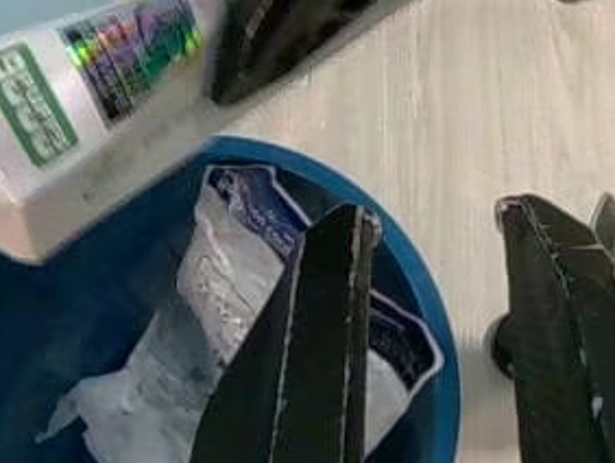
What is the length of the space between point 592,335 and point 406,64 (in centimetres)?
78.4

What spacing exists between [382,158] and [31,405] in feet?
1.20

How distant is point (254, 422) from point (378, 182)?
736mm

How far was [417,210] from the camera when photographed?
0.79 metres

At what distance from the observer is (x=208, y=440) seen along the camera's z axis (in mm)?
77

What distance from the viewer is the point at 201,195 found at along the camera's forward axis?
1.709 ft

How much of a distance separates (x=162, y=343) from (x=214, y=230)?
0.440 feet

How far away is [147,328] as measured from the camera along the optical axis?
64.4 cm

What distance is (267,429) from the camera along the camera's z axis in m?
0.07

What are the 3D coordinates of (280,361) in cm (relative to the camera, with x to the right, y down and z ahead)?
(-0.2, 1.1, 8.1)

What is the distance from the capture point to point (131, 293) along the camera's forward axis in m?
0.61

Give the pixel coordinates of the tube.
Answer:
(27,125)

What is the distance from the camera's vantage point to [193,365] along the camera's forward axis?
612mm

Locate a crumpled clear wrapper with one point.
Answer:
[227, 335]

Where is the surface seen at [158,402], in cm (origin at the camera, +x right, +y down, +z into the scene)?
(-10.0, 11.4, 62.6)

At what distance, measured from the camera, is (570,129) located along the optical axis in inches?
31.69
